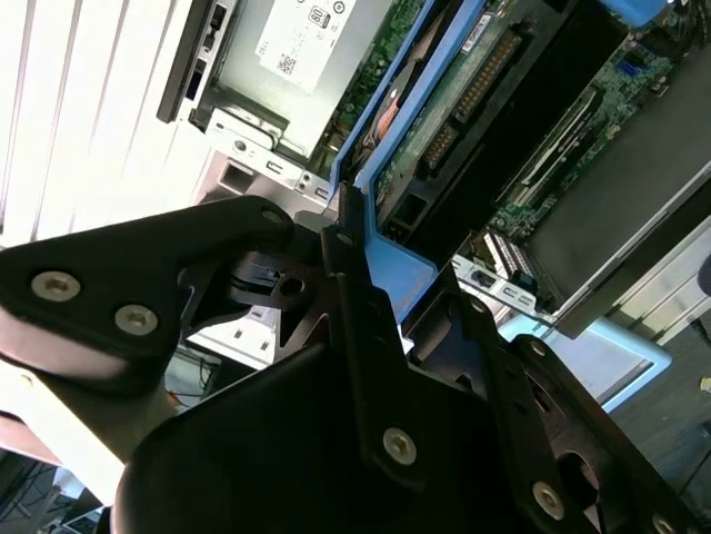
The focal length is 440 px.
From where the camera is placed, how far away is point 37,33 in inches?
16.52

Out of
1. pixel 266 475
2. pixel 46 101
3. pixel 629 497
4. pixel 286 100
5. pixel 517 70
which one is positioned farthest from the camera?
pixel 46 101

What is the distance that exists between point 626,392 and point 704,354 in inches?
57.44

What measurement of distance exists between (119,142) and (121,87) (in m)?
0.060

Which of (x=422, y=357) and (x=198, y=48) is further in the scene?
(x=198, y=48)

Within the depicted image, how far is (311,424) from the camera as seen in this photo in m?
0.071

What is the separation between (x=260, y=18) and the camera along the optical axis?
0.265 m

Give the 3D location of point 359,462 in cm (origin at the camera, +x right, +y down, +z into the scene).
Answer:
(0.1, 2.9, 6.4)

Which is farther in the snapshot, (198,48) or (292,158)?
(292,158)

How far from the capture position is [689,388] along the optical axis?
5.730 ft

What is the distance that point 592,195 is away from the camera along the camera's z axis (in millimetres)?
405

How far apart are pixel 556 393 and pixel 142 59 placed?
0.471m

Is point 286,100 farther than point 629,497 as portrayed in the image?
Yes

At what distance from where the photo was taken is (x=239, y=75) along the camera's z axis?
0.283m

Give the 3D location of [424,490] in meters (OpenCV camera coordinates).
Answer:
(0.010, 0.033, 0.064)

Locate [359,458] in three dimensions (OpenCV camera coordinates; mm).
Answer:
(1, 28, 64)

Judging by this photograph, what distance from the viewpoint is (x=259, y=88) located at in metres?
0.287

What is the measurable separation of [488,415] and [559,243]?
1.228ft

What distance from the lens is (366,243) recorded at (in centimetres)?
13.0

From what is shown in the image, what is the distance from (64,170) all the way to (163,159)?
0.119 metres

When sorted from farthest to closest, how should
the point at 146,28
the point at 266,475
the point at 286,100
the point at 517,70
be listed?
1. the point at 146,28
2. the point at 286,100
3. the point at 517,70
4. the point at 266,475

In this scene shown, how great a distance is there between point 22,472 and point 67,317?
2.374m

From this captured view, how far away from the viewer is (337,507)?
61 mm
